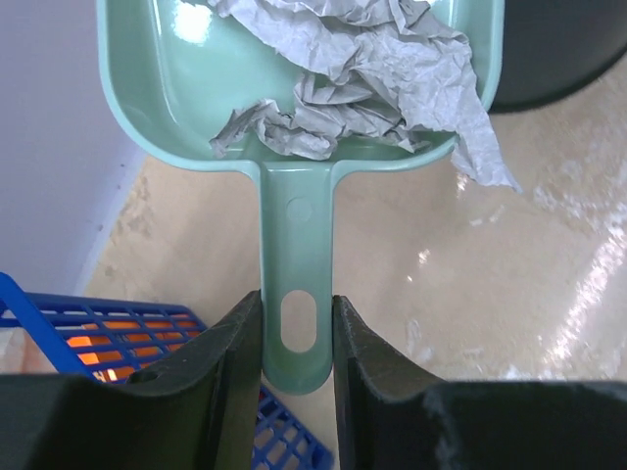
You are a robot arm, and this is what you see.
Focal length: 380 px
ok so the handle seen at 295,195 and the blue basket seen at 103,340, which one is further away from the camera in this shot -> the blue basket
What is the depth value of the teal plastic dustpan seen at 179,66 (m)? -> 0.153 m, roughly.
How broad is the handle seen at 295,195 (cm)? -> I'd estimate 2.5 cm.
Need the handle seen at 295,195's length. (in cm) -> It's about 8.2 cm long.
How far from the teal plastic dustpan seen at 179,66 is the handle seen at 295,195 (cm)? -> Around 7.5 cm.
